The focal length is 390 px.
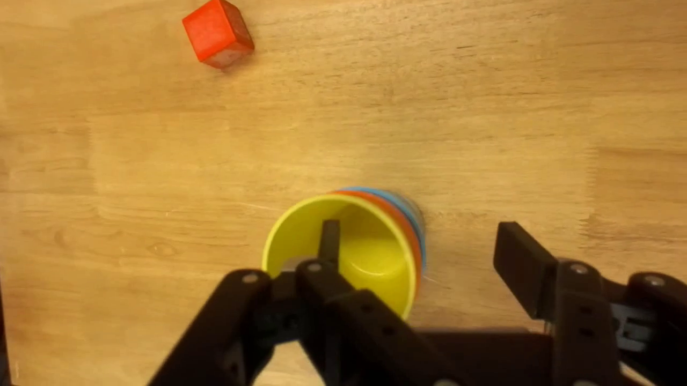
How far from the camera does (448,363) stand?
7.5 centimetres

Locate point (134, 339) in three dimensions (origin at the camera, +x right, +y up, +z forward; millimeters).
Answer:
(-209, -143, 391)

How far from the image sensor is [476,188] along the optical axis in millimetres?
283

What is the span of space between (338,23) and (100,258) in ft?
1.049

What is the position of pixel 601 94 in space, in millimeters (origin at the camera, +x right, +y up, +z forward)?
(166, 65, 254)

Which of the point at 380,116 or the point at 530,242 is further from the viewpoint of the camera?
the point at 380,116

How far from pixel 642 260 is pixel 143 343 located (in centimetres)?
42.7

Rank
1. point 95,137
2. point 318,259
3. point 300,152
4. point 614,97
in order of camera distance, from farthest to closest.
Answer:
1. point 95,137
2. point 300,152
3. point 614,97
4. point 318,259

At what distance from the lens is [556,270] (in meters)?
0.122

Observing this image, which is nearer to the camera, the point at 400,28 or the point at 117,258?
the point at 400,28

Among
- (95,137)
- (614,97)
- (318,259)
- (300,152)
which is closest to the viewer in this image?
(318,259)

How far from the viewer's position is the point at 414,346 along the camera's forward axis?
0.260 ft

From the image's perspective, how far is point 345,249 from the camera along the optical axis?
0.910 feet

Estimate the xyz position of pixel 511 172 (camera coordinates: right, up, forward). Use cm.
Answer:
(11.6, 1.6, 27.5)

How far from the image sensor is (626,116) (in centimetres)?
25.2

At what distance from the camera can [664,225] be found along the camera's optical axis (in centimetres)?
25.3

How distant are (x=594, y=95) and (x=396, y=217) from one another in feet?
0.523

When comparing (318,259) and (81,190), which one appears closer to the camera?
(318,259)

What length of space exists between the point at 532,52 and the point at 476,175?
89 millimetres

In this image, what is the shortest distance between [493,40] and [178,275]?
1.078ft

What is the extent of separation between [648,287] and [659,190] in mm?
185

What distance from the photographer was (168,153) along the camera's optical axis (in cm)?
35.4

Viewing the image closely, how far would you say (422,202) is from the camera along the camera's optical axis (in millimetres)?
296
